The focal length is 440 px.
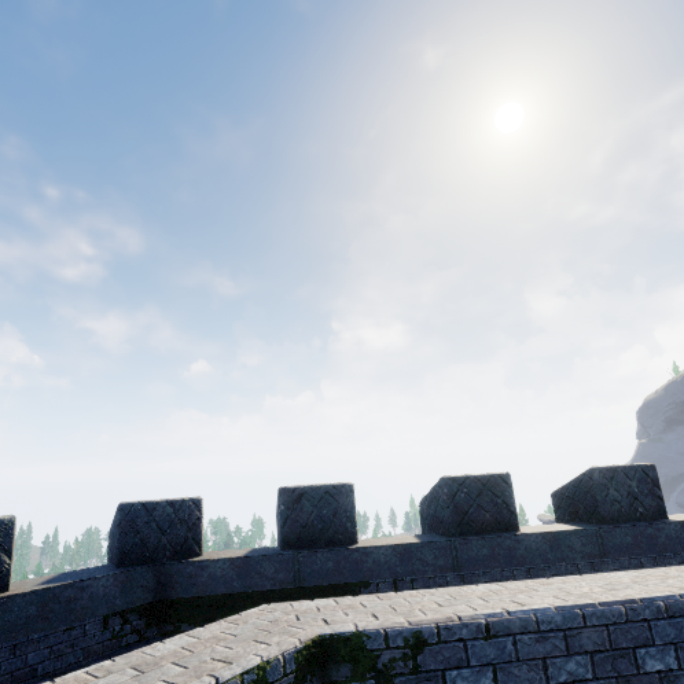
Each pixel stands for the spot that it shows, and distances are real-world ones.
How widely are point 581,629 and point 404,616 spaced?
4.66ft

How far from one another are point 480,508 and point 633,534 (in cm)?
272

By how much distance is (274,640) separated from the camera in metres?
3.01

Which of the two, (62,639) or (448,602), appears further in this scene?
(62,639)

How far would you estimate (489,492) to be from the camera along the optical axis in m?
8.15

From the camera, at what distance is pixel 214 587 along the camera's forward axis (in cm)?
650

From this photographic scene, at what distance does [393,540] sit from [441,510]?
3.55 feet

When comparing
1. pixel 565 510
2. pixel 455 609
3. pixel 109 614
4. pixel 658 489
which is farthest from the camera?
pixel 565 510

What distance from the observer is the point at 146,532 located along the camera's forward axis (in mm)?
6569

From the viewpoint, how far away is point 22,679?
4.63 m

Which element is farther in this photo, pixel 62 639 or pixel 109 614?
pixel 109 614

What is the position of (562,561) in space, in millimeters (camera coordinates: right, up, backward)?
(3772, -3900, -7683)

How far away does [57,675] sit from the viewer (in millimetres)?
4886

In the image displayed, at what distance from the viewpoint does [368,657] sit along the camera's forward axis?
3.18 metres

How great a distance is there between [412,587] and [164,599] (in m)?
4.01

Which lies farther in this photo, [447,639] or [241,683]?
[447,639]

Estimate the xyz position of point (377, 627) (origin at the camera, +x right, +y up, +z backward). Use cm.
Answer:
(26, -227, -329)

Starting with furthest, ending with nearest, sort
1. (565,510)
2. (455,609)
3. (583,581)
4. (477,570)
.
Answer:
(565,510), (477,570), (583,581), (455,609)

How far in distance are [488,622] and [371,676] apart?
102 cm

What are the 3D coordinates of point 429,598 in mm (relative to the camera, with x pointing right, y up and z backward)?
(793, -2434, -3982)

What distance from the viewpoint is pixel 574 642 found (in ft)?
11.5

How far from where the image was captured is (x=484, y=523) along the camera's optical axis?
7946 mm

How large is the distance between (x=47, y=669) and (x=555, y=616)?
589 centimetres
